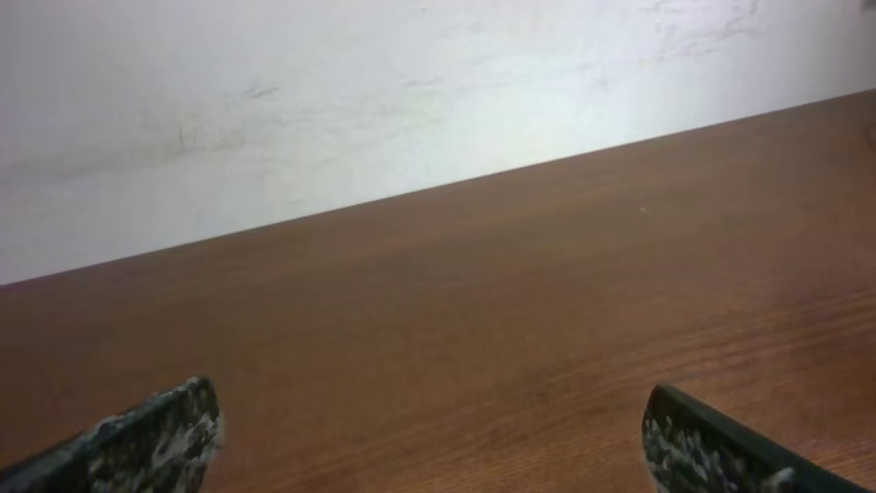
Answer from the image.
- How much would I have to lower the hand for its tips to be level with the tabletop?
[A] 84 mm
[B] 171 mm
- B
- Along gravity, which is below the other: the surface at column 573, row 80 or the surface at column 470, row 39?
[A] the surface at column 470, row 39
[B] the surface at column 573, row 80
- B
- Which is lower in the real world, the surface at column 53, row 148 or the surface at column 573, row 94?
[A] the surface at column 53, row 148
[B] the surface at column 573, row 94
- B
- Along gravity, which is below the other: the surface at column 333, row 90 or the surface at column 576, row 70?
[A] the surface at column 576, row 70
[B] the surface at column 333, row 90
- A
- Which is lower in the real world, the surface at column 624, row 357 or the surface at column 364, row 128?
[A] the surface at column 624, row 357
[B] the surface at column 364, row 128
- A
